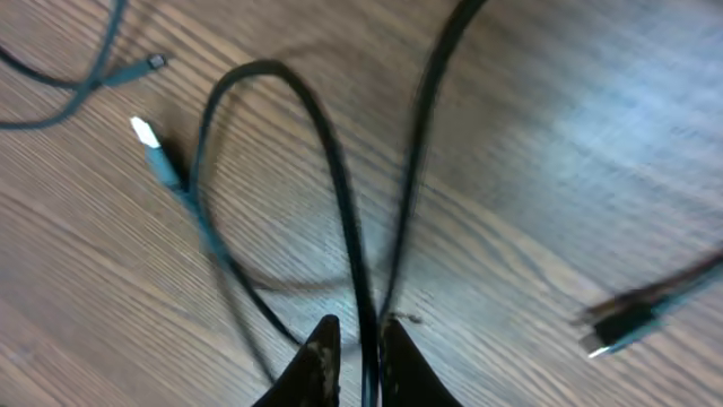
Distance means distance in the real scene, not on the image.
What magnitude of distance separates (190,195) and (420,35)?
0.144 meters

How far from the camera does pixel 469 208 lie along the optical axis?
157 mm

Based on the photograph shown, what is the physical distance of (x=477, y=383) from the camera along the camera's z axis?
18.5cm

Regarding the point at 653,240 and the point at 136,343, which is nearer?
the point at 653,240

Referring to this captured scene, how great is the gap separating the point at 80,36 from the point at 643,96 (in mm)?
256

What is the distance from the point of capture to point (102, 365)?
0.927ft

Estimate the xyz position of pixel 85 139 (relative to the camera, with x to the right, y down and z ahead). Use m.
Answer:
(-0.161, -0.038, 0.210)

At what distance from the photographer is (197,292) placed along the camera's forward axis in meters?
0.224

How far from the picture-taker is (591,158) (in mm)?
137

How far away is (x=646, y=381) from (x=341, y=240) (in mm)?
149

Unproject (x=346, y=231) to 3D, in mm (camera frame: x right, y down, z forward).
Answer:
(-8, 13, 178)

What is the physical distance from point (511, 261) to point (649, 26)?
3.82 inches

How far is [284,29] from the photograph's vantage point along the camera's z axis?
15.6 cm

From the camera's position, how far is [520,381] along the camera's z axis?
177 millimetres

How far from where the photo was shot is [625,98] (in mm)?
128

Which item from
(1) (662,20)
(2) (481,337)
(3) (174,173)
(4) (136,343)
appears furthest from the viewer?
(4) (136,343)

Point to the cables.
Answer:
(334, 158)
